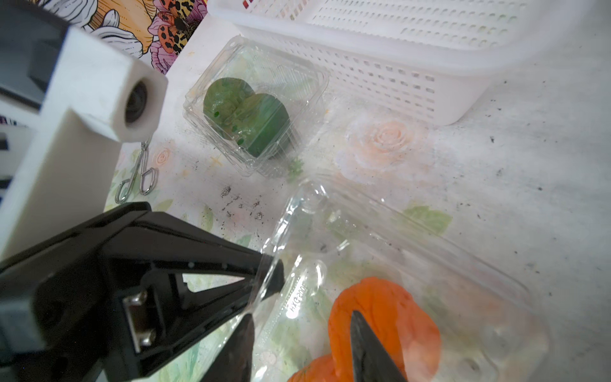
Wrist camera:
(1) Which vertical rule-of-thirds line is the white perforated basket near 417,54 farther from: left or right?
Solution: Left
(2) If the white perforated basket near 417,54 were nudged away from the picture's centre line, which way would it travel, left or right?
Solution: Right
